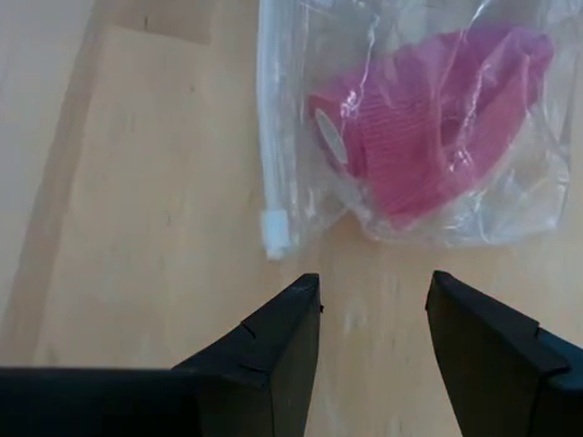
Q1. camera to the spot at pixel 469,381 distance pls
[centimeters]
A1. 7.5 centimeters

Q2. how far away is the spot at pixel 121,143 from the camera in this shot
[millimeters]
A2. 178 millimeters

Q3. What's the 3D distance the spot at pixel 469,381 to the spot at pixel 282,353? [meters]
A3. 0.039 meters

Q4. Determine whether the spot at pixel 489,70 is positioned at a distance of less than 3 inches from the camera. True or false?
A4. false

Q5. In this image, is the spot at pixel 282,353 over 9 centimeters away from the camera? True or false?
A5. false

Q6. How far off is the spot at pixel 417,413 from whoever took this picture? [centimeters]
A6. 17.4 centimeters

